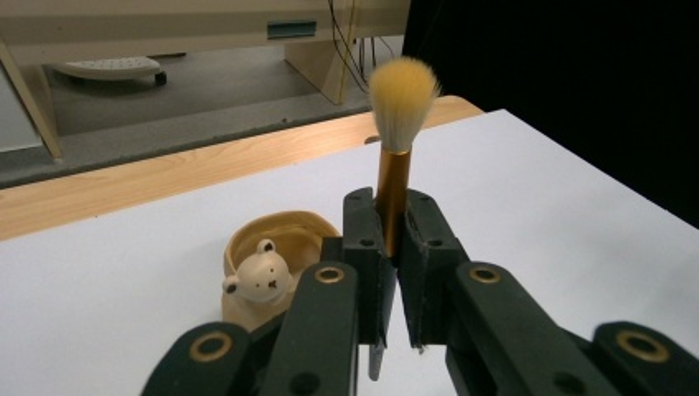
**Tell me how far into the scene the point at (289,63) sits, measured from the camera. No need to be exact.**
209 cm

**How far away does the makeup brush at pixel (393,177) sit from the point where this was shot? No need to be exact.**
9 cm

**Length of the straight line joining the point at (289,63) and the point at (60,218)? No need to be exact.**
193 cm

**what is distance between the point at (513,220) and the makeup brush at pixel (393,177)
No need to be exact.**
36 cm

